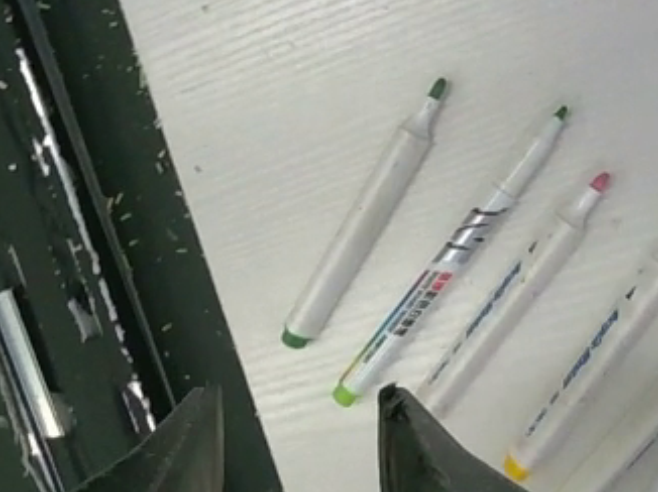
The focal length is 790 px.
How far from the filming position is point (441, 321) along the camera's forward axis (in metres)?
0.288

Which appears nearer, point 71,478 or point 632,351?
point 632,351

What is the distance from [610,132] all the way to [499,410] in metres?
0.105

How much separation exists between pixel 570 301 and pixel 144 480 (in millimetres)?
209

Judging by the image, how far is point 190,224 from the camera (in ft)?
1.089

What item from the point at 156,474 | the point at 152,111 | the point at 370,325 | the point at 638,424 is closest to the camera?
the point at 156,474

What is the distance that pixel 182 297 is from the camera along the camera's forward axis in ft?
1.104

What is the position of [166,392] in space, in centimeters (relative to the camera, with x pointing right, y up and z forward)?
(-7.2, -6.5, 34.1)

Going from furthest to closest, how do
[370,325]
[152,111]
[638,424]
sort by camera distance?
[152,111], [370,325], [638,424]

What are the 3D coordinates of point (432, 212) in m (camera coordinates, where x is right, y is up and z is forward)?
(0.037, 0.011, 0.285)

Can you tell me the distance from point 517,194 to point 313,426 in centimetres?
12.0

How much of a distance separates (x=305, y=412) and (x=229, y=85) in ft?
0.426

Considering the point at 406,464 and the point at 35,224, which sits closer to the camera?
the point at 406,464

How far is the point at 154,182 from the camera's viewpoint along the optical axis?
0.335 meters

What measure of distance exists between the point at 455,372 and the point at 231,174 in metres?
0.113

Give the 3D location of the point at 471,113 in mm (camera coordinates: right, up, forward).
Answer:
(49, 45, 276)

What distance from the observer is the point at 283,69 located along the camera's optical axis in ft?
0.964

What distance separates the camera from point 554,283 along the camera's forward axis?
0.275 m

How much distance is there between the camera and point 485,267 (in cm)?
28.1

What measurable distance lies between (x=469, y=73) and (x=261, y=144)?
80 mm

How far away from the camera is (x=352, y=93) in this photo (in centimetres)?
28.8

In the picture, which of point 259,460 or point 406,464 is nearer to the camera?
point 406,464

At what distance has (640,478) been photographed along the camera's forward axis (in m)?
0.274
